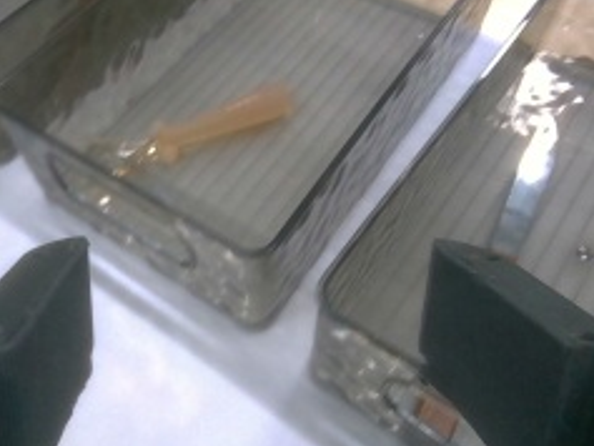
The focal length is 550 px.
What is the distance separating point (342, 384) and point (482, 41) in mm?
246

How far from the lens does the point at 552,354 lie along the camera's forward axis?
0.076 m

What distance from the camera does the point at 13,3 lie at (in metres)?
0.375

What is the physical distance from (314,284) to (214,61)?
0.168 m

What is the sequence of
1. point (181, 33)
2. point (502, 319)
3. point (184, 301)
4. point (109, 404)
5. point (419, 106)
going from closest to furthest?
point (502, 319) → point (109, 404) → point (184, 301) → point (419, 106) → point (181, 33)

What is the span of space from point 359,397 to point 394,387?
0.033 metres

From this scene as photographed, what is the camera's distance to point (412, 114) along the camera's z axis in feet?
1.008

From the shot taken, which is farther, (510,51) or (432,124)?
(432,124)

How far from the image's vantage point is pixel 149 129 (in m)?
0.316

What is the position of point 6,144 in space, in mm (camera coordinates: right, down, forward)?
(-168, -46, 293)

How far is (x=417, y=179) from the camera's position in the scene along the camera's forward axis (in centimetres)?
23.2

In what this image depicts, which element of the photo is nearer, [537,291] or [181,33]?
[537,291]

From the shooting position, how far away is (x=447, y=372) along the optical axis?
0.099 metres

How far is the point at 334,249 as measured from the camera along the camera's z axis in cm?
27.9

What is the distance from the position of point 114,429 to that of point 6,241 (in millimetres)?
120

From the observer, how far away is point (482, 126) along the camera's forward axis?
0.325 m

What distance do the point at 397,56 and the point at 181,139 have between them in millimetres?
148

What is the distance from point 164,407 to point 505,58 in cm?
22.2

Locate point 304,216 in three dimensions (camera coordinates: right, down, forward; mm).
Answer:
(2, -2, 209)

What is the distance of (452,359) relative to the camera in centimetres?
9.8

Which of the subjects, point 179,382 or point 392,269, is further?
point 392,269

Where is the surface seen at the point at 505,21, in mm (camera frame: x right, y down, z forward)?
(127, -126, 369)

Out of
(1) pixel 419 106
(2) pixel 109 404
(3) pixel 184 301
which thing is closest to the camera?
(2) pixel 109 404
